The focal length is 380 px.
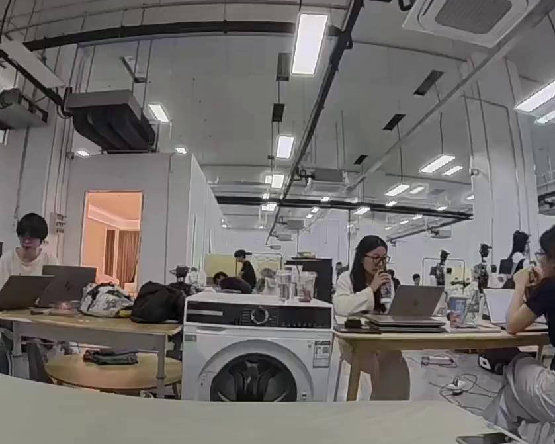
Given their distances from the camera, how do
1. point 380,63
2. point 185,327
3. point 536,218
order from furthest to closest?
point 380,63 > point 536,218 > point 185,327

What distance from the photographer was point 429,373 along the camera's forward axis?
144.11 inches

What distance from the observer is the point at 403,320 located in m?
1.55

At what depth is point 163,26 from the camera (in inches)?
152.64

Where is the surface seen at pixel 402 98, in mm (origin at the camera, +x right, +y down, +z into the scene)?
(2971, -2888, 8365)

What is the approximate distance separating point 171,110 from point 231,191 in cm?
240.9

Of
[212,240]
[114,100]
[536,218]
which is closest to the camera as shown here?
[114,100]

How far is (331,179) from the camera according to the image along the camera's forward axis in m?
8.81

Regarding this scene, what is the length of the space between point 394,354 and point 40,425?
1781mm

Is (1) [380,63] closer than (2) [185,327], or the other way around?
(2) [185,327]

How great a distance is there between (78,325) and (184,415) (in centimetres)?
68.3

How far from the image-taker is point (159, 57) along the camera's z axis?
268.72 inches

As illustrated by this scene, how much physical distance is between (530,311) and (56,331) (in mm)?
2017

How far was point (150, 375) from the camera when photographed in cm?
167.8

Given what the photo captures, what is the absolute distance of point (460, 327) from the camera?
1585 mm

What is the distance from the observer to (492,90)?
6.30 m

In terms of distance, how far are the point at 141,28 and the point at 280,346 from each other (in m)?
3.99

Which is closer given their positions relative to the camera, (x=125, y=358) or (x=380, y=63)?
(x=125, y=358)

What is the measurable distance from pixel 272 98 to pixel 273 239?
10.572 ft

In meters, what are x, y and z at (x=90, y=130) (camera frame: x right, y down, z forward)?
(-2.943, -1.560, 5.455)

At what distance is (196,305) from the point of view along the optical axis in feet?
4.65

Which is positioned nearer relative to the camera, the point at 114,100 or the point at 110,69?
the point at 114,100

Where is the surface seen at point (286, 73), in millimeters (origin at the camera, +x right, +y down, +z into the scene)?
(258, -3143, 7687)
